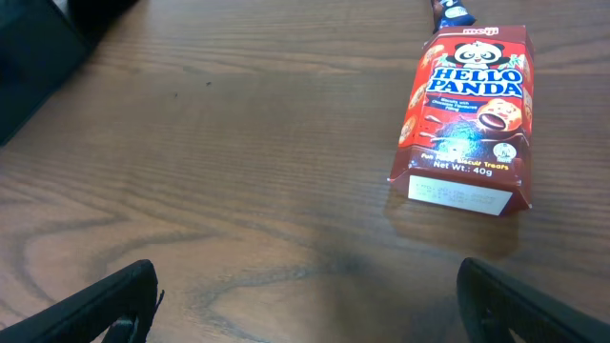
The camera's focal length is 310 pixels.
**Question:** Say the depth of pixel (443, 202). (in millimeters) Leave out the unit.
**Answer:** 198

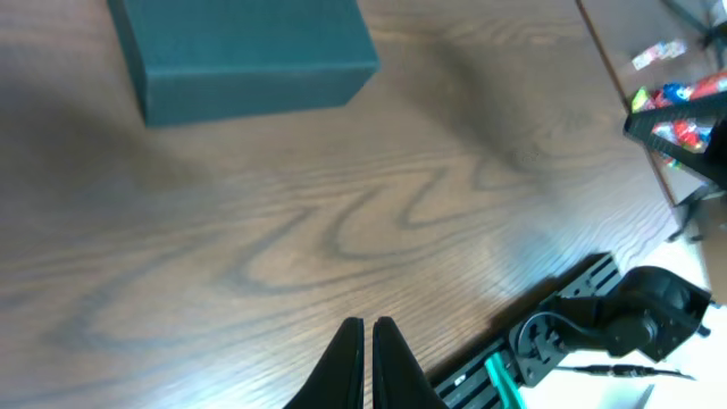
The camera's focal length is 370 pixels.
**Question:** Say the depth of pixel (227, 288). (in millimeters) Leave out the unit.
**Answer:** 306

